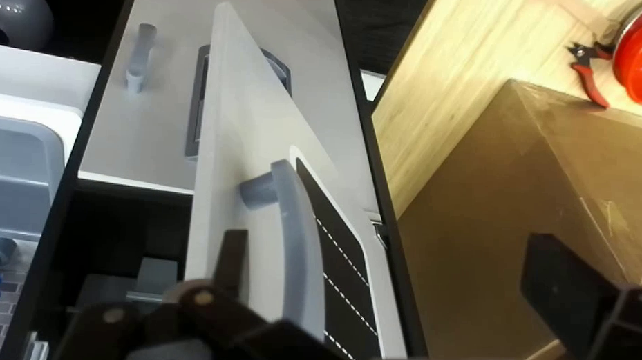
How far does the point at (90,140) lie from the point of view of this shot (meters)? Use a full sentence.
From the viewpoint of this photo, the point at (90,140) is 0.438 meters away.

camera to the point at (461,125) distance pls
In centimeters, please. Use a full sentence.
From the viewpoint of this photo, the point at (461,125) is 73.7 centimeters away.

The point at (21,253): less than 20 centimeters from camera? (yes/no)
No.

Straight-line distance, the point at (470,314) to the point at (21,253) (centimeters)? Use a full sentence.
The point at (470,314) and the point at (21,253) are 55.7 centimeters apart.

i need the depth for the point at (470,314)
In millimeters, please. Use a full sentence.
In this image, the depth of the point at (470,314) is roughly 651 millimeters.

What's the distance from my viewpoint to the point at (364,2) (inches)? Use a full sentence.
The camera is separated from the point at (364,2) by 52.1 inches.

